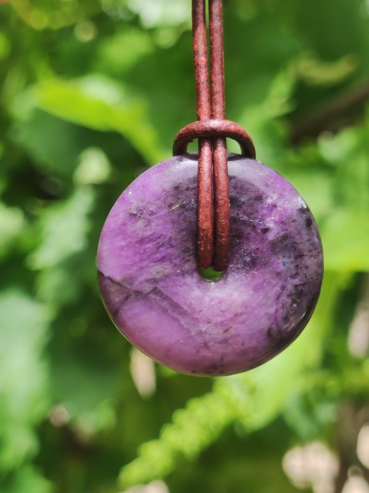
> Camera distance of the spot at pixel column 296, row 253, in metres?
0.105 metres.
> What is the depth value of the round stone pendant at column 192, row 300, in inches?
4.1 inches.
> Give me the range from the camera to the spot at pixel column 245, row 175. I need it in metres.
0.105 metres.
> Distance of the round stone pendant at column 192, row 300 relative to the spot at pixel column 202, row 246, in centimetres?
0.8 centimetres.
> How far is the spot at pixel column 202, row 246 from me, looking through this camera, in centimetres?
10.2 centimetres.
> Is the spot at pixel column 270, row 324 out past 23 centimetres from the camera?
No.
